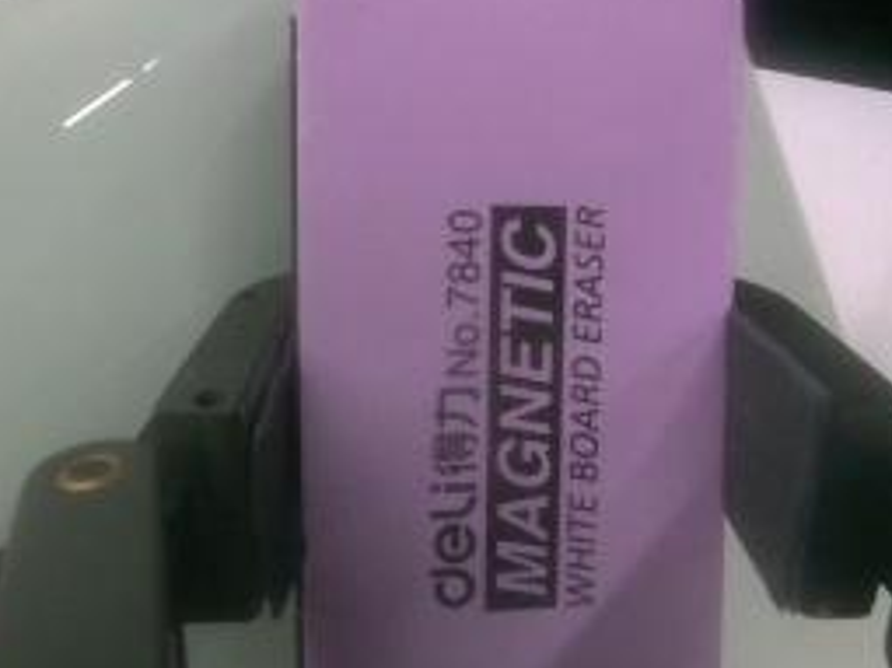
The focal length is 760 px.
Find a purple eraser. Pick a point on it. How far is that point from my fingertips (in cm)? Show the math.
Where the fingertips would meet: at (491, 334), depth ≈ 11.4 cm
Purple eraser: at (522, 40), depth ≈ 8.2 cm
Ahead = object depth - fingertip depth = 8.2 - 11.4 = -3.2 cm
Right of the fingertips ≈ 0.1 cm
Down from the fingertips ≈ -3.4 cm
Total distance = √(ahead² + right² + down²) = √((-3.2)² + 0.1² + (-3.4)²) = 4.7 cm
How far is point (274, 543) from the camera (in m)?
0.076
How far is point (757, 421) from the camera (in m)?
0.080
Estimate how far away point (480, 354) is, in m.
0.084
